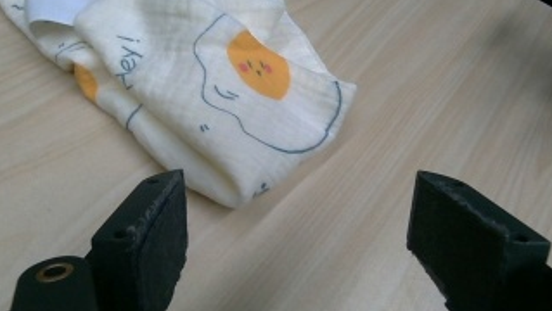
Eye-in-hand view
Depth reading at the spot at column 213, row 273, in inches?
6.1
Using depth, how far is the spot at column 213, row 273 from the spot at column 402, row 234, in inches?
3.7
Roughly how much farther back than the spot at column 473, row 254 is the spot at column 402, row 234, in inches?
4.3
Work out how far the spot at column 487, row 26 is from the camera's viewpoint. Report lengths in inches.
12.2
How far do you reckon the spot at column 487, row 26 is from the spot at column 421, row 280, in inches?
9.3
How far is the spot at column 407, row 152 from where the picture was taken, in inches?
8.5
